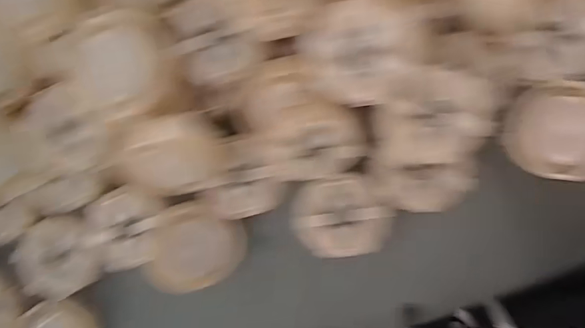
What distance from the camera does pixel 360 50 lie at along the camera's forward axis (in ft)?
0.839

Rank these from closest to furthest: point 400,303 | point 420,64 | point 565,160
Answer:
point 420,64 → point 565,160 → point 400,303

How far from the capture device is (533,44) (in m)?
0.288

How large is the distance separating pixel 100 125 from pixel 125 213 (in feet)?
0.243

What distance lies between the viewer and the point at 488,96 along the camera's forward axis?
276 mm

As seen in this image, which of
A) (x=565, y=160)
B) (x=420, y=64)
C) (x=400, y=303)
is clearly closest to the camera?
(x=420, y=64)

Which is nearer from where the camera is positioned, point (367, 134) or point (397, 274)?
point (367, 134)

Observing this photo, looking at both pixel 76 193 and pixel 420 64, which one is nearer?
pixel 420 64

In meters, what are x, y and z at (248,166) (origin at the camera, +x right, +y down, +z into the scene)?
(-0.031, 0.002, 0.313)

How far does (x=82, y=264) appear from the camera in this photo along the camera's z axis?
0.331 meters

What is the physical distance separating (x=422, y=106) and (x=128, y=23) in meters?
0.190

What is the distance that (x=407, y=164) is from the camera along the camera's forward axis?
30.0cm

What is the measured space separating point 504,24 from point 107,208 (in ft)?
0.991

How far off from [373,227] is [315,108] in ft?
0.315

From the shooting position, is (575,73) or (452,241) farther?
(452,241)

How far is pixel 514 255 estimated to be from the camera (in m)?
0.344

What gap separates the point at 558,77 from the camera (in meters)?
0.286

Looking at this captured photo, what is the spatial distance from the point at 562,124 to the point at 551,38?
2.22 inches

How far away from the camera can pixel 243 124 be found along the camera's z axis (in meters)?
0.303

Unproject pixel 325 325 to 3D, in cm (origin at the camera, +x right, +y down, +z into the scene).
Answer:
(2.6, 12.7, 34.1)

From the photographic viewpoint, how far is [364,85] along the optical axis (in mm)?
264

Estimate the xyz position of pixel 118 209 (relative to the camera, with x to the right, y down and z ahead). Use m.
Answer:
(-0.131, 0.034, 0.328)

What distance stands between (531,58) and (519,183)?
0.333ft
